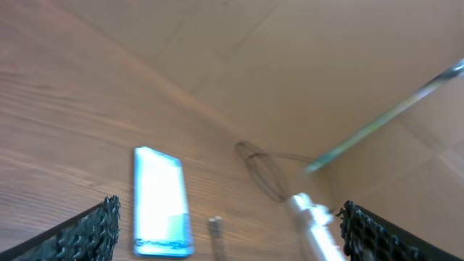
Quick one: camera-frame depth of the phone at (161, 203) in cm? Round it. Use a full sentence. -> From the viewpoint of this photo, the phone at (161, 203) is 31 centimeters away.
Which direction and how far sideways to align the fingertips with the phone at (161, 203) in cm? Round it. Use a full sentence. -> The left/right displacement of the phone at (161, 203) relative to the tool tip is 9 centimeters to the left.
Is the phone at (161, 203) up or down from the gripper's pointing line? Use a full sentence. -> To aim directly at the phone at (161, 203), the end effector must shift, in its own frame, down.
